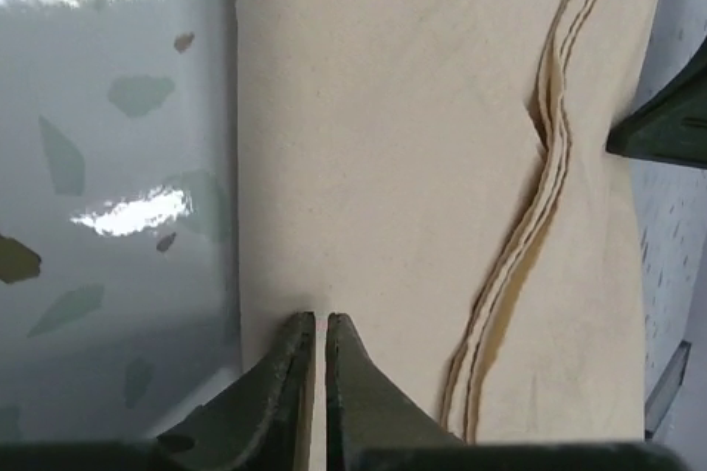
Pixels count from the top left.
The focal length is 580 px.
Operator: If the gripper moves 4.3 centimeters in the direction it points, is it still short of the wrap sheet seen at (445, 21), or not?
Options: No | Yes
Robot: Yes
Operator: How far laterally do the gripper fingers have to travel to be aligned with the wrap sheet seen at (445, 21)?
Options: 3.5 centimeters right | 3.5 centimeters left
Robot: 3.5 centimeters right
